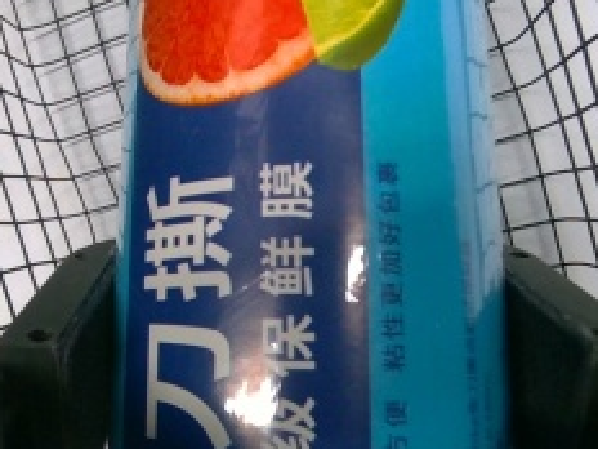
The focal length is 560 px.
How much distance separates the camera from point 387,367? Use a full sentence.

The camera sees point 387,367 at a depth of 6.3 centimetres.

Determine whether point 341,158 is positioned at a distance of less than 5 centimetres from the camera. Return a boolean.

False

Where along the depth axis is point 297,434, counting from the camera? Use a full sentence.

Measured from the camera, point 297,434 is 6.2 centimetres away.

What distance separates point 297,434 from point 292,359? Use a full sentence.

The segment joining point 297,434 and point 292,359 has a length of 0.8 centimetres.

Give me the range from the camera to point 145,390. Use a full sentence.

Seen from the camera, point 145,390 lies at a depth of 6.7 centimetres.

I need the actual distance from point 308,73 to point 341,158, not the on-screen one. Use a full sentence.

distance from point 308,73 to point 341,158 is roughly 1.1 centimetres

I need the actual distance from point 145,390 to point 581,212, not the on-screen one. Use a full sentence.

A straight line from point 145,390 to point 581,212 would be 14.7 centimetres long.

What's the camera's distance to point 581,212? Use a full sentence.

Looking through the camera, point 581,212 is about 17.2 centimetres away.

